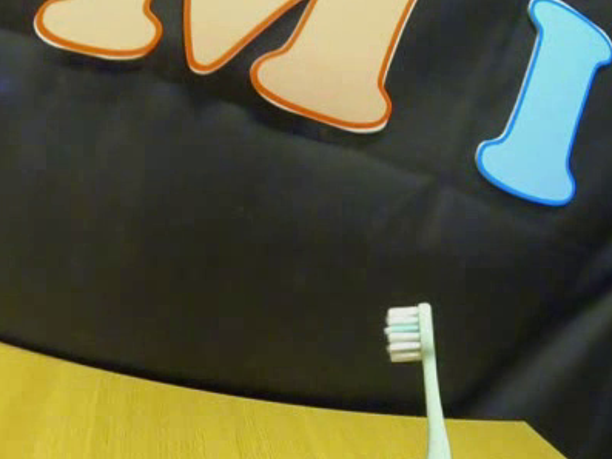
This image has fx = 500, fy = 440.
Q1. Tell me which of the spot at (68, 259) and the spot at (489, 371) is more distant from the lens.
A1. spot at (489, 371)

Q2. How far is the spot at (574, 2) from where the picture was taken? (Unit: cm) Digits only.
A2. 49.5

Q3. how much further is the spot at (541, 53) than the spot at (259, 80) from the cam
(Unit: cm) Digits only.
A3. 6.5

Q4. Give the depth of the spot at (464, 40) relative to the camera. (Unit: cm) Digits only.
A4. 47.3

